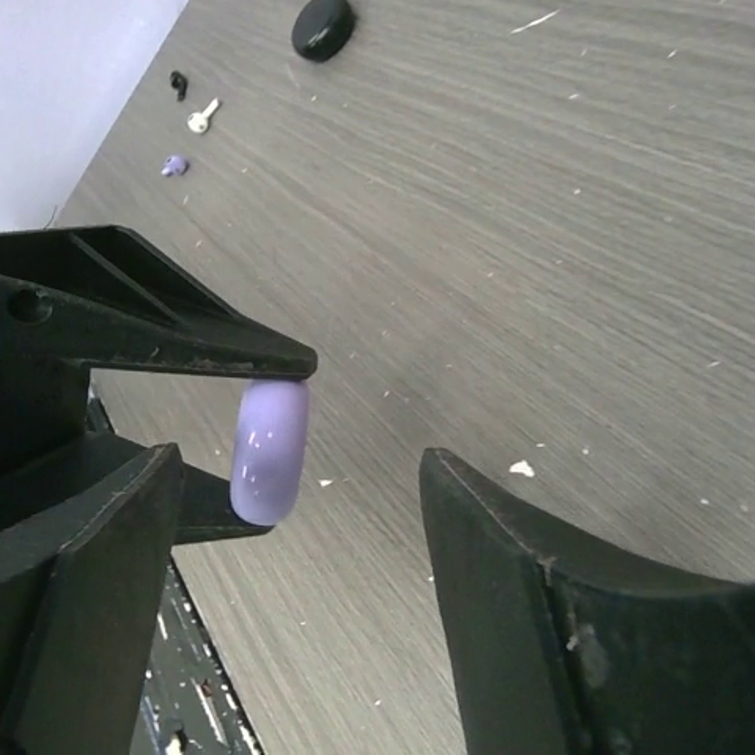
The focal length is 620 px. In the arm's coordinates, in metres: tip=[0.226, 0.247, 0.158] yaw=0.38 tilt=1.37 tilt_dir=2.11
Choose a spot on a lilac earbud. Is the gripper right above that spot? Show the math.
Lilac earbud: at (269, 452)
Going straight down, the gripper lands at: (522, 546)
Offset right in the image ~ -0.017 m
Offset up in the image ~ 0.007 m
Image right, in the arm's axes = (cos(yaw), sin(yaw)) = (cos(0.38), sin(0.38)) = (0.929, 0.371)
Image up, in the arm's axes = (-sin(yaw), cos(yaw)) = (-0.371, 0.929)
Move = offset right * image right + offset up * image up = -0.017 * (0.929, 0.371) + 0.007 * (-0.371, 0.929) = (-0.018, 0.000) m
Goal = tip + move = (0.226, 0.247) + (-0.018, 0.000) = (0.208, 0.247) m
Distance to move = sqrt((-0.018)**2 + 0.000**2) = 0.018 m
Lined up (within 0.02 m)? 0.018 < 0.02, so yes
